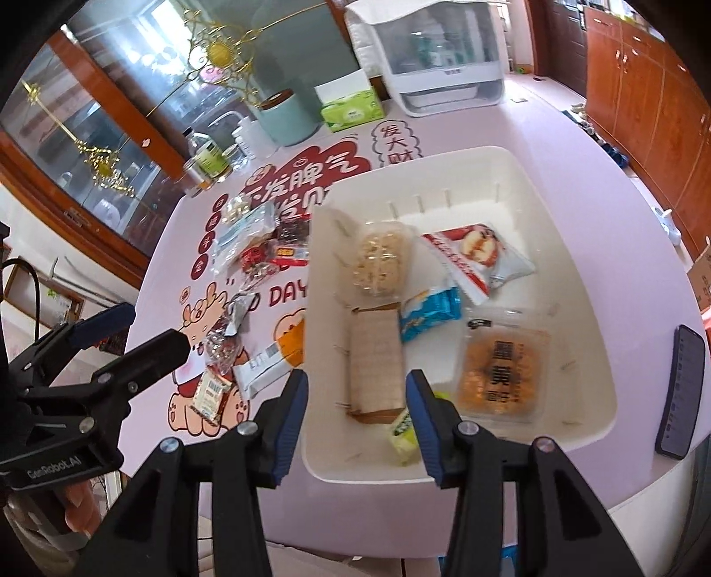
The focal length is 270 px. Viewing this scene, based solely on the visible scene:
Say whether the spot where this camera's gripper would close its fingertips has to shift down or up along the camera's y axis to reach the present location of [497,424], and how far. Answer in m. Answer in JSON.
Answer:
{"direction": "down", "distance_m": 0.064}

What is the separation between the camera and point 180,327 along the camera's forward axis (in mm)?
444

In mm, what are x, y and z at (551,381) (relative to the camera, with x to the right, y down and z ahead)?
(189, 74, 206)

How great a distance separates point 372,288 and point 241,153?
616 millimetres

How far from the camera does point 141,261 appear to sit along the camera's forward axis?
42.00 inches

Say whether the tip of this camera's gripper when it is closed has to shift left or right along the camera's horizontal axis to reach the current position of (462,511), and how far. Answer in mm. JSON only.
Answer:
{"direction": "right", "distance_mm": 24}

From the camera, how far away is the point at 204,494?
0.284 metres

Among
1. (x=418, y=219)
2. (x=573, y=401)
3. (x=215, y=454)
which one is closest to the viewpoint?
(x=215, y=454)

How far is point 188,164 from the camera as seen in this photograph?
23.37 inches

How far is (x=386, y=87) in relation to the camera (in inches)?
18.89

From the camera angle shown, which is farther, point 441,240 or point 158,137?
point 158,137

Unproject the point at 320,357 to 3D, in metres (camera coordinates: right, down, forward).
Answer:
(-0.032, 0.047, 0.241)

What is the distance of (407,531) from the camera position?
198mm

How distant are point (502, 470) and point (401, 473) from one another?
0.471ft

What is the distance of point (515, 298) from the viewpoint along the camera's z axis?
25.7 centimetres

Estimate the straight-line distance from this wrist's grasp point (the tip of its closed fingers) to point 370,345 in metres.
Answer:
0.157

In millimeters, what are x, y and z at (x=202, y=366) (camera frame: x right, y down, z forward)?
(-247, 99, 379)

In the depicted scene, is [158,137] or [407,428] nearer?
[407,428]

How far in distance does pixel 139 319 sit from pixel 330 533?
65.6 centimetres

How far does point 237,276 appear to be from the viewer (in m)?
0.434

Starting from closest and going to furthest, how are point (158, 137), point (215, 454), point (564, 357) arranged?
point (215, 454), point (564, 357), point (158, 137)

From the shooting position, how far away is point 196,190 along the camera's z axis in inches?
27.13

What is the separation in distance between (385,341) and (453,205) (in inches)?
8.05

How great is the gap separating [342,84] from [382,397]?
642 millimetres

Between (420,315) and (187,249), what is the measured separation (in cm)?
57.8

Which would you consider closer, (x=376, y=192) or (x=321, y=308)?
(x=321, y=308)

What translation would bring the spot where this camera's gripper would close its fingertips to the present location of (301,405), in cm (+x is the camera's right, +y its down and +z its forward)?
(-2.2, 0.2, -3.1)
